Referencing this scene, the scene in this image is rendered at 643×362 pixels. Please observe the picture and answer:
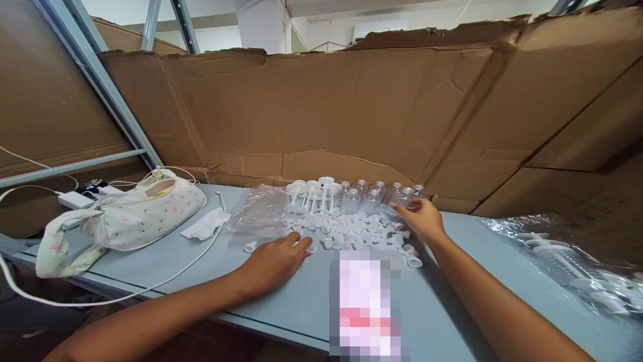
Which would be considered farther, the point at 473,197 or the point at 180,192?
the point at 473,197

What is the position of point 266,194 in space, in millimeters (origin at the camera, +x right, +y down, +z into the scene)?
(-171, 56, 487)

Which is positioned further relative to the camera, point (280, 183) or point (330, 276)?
point (280, 183)

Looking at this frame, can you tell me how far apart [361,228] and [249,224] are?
260 mm

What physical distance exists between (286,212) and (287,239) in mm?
181

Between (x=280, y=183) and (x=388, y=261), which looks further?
(x=280, y=183)

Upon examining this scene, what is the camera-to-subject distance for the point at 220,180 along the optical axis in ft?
1.838

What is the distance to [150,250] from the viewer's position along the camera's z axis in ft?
0.927

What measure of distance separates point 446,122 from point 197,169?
0.748 metres

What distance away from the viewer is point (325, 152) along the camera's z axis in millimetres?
489

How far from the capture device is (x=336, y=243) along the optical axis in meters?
0.357

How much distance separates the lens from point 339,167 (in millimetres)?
506

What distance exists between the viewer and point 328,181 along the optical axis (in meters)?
0.494

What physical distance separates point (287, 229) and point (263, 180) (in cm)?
26.1

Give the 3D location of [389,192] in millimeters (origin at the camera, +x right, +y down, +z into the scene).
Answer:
(188, 42, 510)

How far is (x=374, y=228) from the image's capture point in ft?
1.353

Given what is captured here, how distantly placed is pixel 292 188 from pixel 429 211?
0.329 m

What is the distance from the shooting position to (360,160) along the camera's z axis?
49.2 cm

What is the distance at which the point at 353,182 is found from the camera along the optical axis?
0.522 m

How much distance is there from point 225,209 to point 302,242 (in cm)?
26.5

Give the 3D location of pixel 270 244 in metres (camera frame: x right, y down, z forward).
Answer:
(-0.080, 0.131, 0.245)
